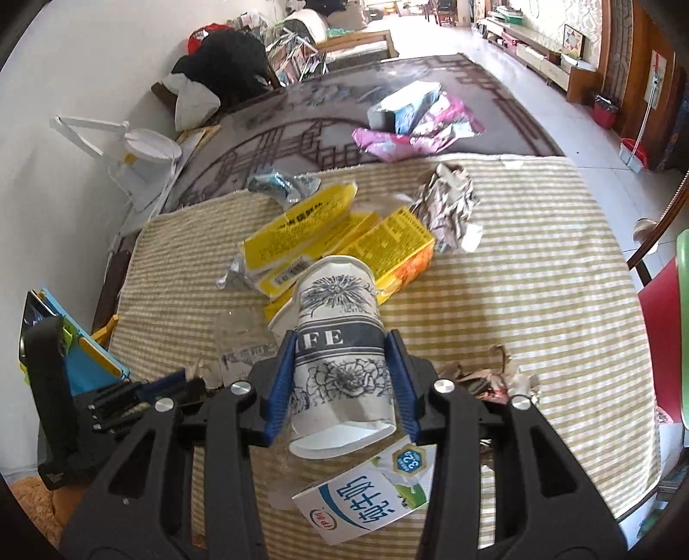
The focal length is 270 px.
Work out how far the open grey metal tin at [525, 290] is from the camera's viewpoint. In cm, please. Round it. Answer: Can't see any open grey metal tin
Where in the image can you see any yellow boxes? Answer: [345, 241]
